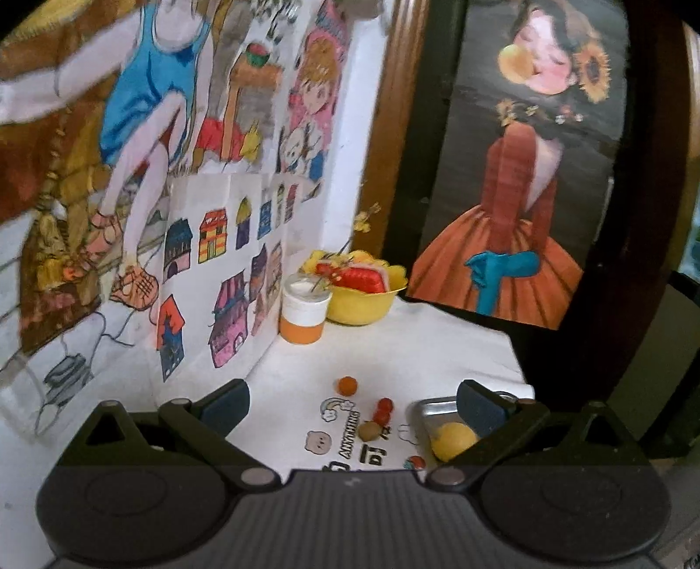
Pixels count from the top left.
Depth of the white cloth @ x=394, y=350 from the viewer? 60.9 cm
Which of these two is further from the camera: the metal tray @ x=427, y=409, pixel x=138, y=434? The metal tray @ x=427, y=409
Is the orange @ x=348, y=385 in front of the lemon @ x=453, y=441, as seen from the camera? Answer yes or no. No
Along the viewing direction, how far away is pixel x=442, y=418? 46.0 cm
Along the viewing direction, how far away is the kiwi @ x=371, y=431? 40.1 cm
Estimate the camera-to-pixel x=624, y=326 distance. 78.0 cm
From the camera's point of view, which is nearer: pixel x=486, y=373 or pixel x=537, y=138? Pixel x=486, y=373
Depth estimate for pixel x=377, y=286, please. 62.3 cm
